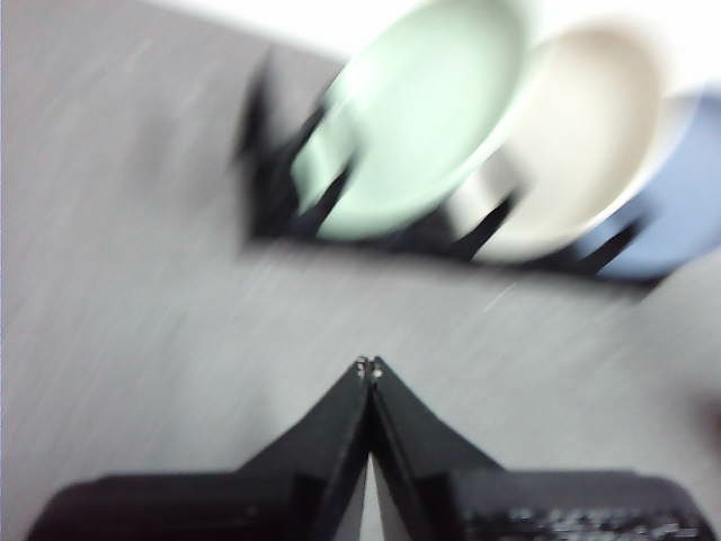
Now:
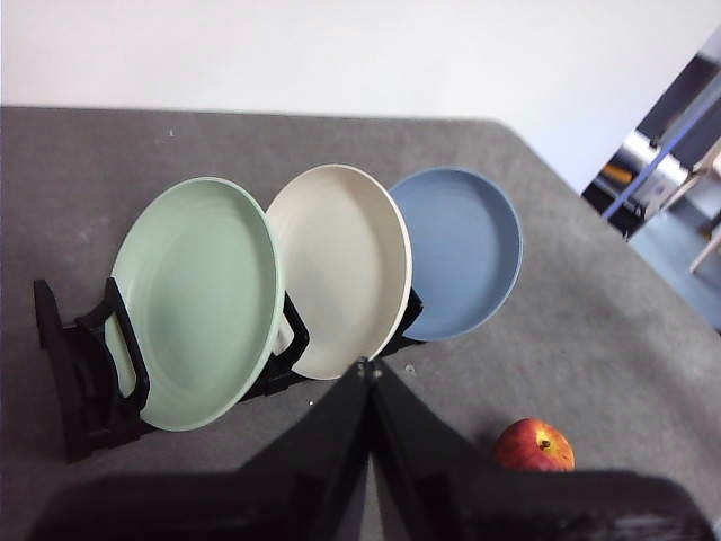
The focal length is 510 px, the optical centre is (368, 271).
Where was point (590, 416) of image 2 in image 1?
out of view
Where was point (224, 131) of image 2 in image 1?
hidden
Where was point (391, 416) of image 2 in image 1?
on the gripper
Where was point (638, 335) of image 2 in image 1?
out of view
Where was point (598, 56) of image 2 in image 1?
out of view
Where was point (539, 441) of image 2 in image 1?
out of view
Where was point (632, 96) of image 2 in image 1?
out of view
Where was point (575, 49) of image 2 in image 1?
out of view
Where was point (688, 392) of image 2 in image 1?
out of view
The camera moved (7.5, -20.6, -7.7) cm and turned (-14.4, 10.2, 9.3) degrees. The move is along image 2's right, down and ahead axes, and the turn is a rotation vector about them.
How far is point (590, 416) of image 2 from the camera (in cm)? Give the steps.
In image 1: out of view, so can't triangulate
Depth: about 63.5 cm
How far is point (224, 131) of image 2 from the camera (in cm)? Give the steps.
In image 1: hidden, so can't triangulate
Depth: about 73.6 cm
